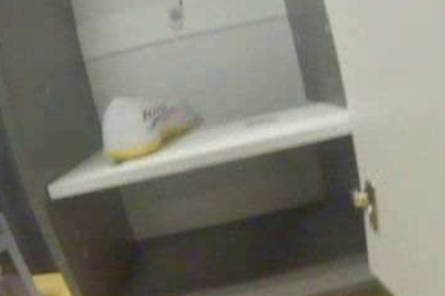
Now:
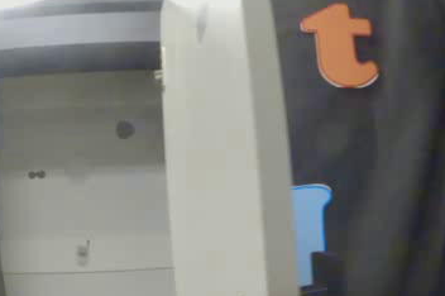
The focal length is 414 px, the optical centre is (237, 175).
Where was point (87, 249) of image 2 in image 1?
[181, 10]
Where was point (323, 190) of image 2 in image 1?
out of view
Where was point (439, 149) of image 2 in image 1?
out of view
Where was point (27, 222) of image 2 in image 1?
[106, 1]
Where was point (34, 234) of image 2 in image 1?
[117, 12]
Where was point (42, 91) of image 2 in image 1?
out of view
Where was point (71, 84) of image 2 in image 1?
out of view
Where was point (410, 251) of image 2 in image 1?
out of view
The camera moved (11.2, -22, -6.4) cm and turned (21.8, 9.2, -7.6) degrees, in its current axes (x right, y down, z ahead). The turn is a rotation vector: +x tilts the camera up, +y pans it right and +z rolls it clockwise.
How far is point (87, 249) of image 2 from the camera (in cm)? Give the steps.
Same point in image 1: (181, 10)
Lens distortion: too large to triangulate
Depth by eye ≈ 73.3 cm
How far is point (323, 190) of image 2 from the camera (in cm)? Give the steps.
Same point in image 1: out of view, so can't triangulate
Depth by eye ≈ 98.3 cm
